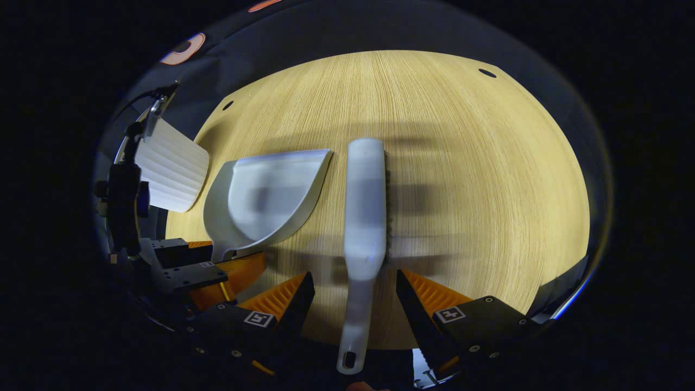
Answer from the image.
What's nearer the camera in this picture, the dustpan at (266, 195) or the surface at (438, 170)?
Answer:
the surface at (438, 170)
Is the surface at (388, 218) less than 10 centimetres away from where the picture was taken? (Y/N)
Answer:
N
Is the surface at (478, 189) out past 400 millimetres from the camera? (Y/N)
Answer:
N
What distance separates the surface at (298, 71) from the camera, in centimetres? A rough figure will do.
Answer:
31 centimetres
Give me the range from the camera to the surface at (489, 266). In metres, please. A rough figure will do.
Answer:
0.13 metres
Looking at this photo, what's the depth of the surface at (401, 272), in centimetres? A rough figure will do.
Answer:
13 centimetres
